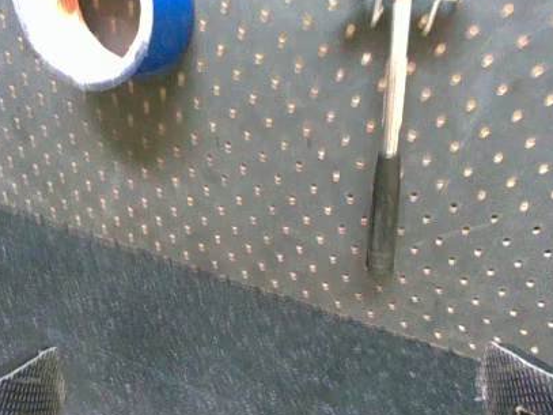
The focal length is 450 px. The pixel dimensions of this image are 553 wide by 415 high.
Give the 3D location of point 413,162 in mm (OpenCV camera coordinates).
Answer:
(84, -28, 275)

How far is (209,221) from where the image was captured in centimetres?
34.2

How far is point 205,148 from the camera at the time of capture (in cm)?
31.4

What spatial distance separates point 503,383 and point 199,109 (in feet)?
0.84

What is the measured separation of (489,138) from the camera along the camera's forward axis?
0.26 metres

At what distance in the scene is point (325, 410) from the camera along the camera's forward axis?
0.920ft

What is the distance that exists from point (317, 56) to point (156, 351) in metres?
0.22

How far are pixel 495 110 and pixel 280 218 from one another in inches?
6.00

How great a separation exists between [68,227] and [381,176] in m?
0.28

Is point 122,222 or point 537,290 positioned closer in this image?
point 537,290

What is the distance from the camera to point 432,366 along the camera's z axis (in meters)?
0.32

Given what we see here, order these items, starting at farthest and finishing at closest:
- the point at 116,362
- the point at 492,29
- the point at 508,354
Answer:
the point at 116,362 > the point at 492,29 > the point at 508,354

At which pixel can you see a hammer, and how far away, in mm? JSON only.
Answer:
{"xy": [391, 128], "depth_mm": 261}

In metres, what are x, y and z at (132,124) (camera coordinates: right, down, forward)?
(-0.105, -0.060, 0.324)

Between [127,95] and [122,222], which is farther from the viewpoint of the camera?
[122,222]

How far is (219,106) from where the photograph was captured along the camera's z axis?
0.30 metres

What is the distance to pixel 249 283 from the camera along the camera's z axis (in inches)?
14.16

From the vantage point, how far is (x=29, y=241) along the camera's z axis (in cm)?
37.1
